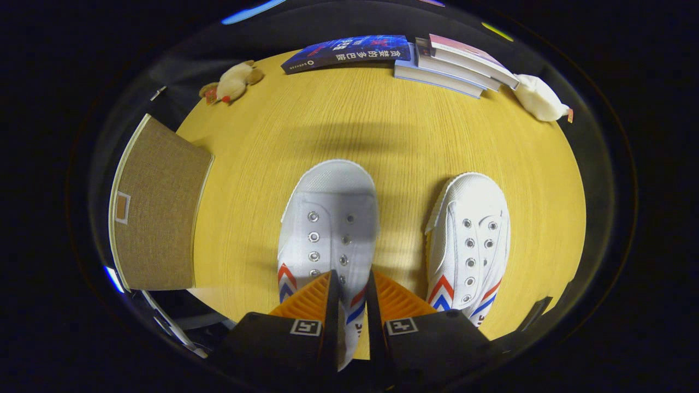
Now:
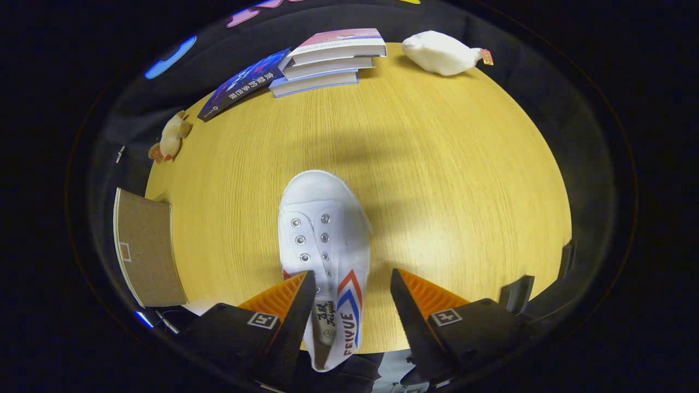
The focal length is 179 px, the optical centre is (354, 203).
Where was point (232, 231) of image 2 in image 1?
hidden
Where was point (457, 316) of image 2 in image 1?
on the gripper
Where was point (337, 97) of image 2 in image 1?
[466, 105]
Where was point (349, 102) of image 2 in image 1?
[477, 115]
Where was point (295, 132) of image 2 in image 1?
[432, 123]
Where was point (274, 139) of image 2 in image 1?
[406, 121]
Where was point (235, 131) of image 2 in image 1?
[341, 93]
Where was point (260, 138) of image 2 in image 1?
[385, 113]
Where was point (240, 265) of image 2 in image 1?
hidden
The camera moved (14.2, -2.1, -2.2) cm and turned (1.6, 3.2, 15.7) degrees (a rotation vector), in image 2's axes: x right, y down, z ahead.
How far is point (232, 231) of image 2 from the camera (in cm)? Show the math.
In image 1: hidden, so can't triangulate
Estimated depth: about 21.3 cm
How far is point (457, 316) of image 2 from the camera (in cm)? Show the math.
In image 1: it moves with the camera, so can't triangulate
Estimated depth: about 6.0 cm
